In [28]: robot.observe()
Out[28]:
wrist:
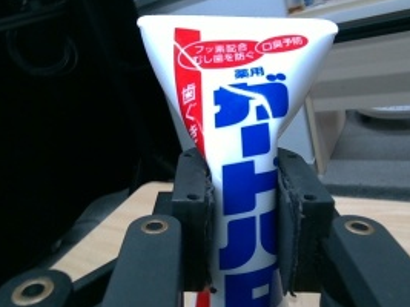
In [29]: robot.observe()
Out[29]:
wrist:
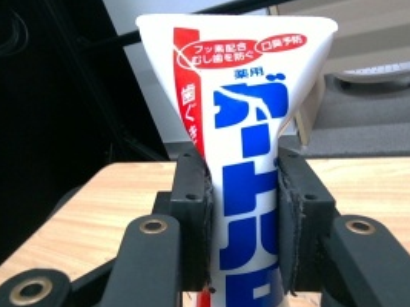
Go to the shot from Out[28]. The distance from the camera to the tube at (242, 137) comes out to 3in.
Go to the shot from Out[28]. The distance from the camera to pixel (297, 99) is 4in.
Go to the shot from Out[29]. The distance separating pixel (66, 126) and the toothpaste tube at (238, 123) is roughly 57in.
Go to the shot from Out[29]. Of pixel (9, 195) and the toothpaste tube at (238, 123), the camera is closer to the toothpaste tube at (238, 123).
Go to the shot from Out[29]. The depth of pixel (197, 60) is 4in.
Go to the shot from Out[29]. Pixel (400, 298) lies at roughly 2in from the camera.
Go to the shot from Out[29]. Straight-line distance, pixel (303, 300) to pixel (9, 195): 50in.
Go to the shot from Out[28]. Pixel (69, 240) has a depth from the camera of 56in.
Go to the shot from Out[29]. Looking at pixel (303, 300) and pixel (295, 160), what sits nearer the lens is pixel (295, 160).
